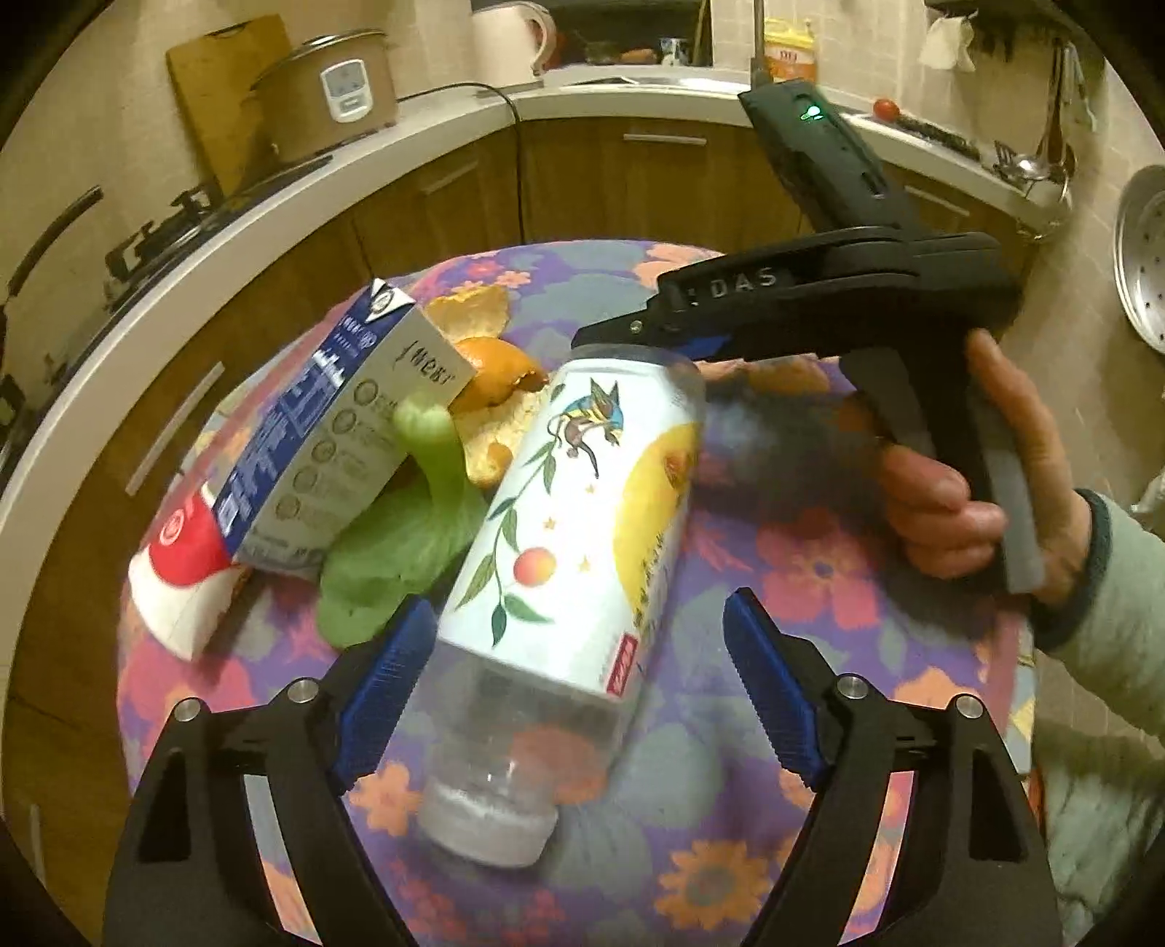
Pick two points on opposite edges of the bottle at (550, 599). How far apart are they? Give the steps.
True span ≈ 6.3 cm
Endpoints: (461, 568), (656, 636)
Span in the image = sqrt((656 - 461)^2 + (636 - 568)^2) = 207 px
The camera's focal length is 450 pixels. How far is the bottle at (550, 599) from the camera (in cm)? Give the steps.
Depth = focal length * true span / span in the image = 450 * 6.3 / 207 = 13.7 cm
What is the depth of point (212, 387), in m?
0.287
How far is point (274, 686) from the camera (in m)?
0.157
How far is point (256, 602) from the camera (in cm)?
18.2
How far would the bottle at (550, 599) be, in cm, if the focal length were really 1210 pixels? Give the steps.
Depth = focal length * true span / span in the image = 1210 * 6.3 / 207 = 36.8 cm
